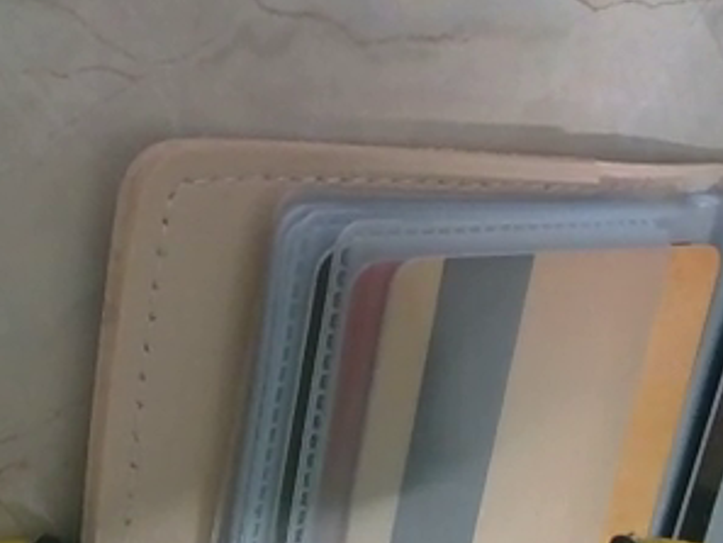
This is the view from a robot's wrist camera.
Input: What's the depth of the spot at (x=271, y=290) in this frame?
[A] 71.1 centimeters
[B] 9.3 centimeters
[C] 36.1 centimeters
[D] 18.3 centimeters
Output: B
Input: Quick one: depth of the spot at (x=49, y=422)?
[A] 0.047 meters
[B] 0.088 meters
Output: B
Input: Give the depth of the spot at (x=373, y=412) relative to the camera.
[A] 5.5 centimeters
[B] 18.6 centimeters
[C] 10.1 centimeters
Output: C
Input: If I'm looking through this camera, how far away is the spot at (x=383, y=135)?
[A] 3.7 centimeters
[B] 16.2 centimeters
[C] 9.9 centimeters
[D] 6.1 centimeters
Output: C
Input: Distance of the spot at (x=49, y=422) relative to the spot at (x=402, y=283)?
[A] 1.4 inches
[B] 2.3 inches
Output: A
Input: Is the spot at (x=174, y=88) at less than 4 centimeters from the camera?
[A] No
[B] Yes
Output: A
